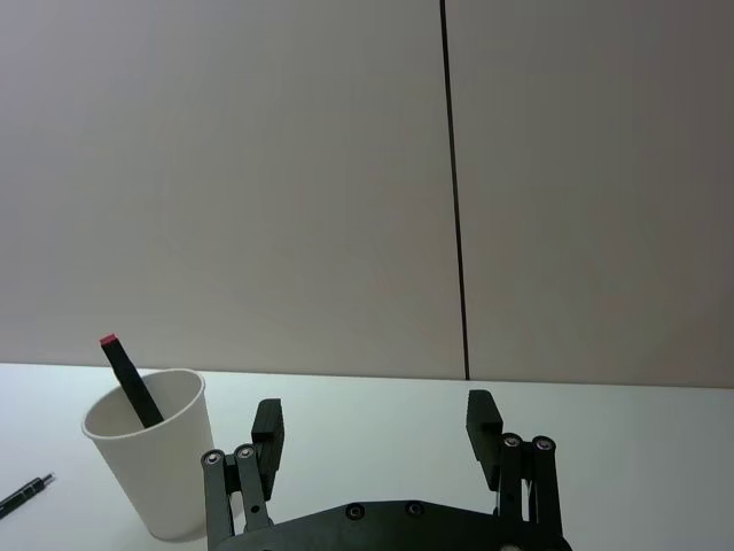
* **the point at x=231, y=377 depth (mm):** 578
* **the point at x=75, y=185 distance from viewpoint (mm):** 539
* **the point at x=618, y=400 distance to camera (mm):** 443
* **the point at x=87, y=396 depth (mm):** 575
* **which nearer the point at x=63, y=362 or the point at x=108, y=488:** point at x=108, y=488
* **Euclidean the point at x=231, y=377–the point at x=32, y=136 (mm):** 370
